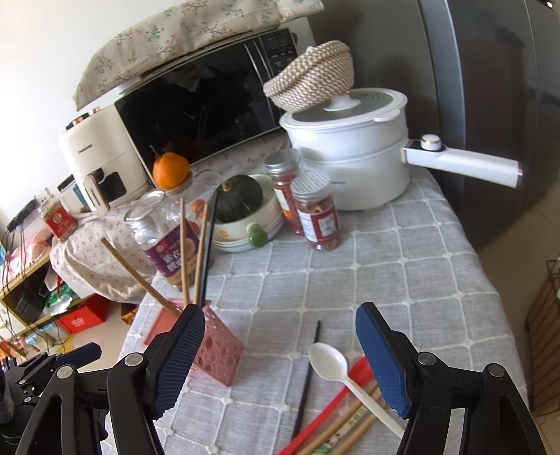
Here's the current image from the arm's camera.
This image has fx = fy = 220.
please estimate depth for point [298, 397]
Close to 0.256m.
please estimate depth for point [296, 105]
Close to 0.408m.
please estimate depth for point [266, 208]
Close to 0.444m.
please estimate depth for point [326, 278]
Close to 0.381m.
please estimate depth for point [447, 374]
Close to 0.063m.
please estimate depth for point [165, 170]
Close to 0.474m.
